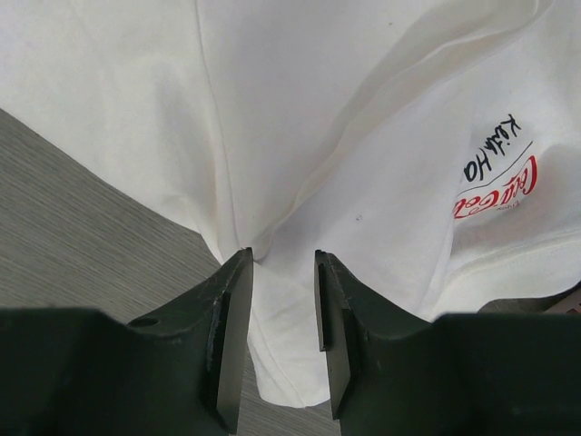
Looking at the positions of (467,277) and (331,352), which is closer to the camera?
(331,352)

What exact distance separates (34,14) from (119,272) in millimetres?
119

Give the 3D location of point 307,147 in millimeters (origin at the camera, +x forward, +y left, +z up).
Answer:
(163, -7, 32)

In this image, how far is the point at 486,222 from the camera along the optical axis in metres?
0.202

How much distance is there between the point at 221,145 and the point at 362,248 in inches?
3.38

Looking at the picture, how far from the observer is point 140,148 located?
14.9 cm

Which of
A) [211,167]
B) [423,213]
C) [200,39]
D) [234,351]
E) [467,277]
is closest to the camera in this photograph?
[234,351]

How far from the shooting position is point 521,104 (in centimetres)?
18.1

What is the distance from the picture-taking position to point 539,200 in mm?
188

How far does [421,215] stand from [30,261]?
19.8 centimetres

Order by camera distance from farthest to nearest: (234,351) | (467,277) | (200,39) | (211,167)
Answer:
(467,277) → (211,167) → (200,39) → (234,351)

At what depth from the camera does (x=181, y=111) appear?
147 mm

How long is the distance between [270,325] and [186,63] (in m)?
0.131

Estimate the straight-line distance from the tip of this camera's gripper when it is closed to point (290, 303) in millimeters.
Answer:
45

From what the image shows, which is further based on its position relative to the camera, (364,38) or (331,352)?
(364,38)

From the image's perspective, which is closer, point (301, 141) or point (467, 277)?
point (301, 141)

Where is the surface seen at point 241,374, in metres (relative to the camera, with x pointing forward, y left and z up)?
(0.111, 0.016, -0.049)

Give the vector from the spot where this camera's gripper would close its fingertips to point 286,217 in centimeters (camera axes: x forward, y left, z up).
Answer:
(1.9, 0.0, 1.8)

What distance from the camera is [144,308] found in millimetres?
201

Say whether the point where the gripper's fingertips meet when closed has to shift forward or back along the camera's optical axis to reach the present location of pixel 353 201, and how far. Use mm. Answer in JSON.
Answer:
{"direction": "forward", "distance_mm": 23}

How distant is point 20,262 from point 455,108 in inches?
8.86

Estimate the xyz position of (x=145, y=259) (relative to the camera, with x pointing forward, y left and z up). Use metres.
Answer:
(0.187, 0.077, -0.022)

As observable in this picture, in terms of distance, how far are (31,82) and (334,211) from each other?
13.6 cm

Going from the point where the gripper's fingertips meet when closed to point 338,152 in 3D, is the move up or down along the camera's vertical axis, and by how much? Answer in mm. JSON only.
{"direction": "up", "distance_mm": 48}

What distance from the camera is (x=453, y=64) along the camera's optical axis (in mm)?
158

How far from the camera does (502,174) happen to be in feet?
0.598

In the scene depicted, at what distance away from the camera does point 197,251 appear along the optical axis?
0.623 ft
